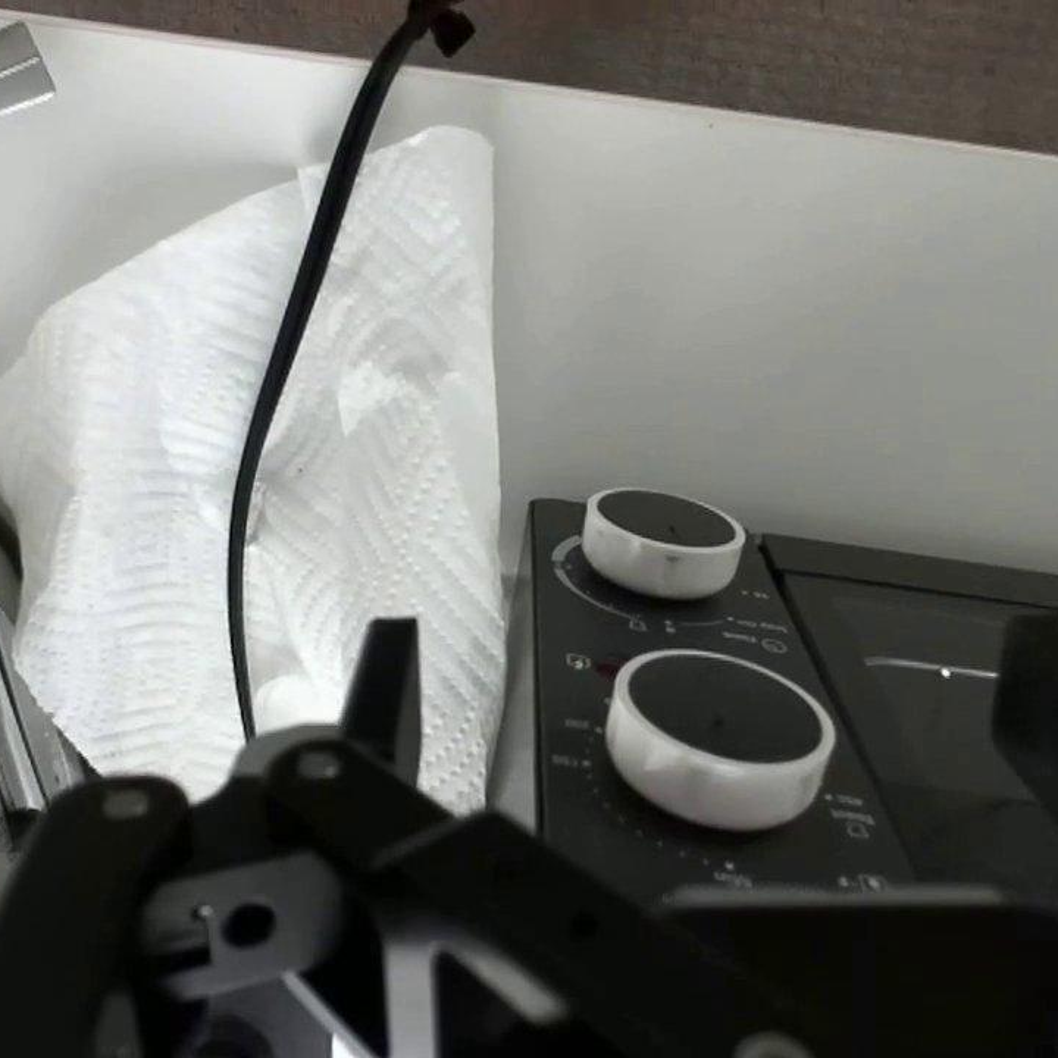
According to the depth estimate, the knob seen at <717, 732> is 7.8 in from the camera.
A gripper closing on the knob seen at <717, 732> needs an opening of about 1.6 in.
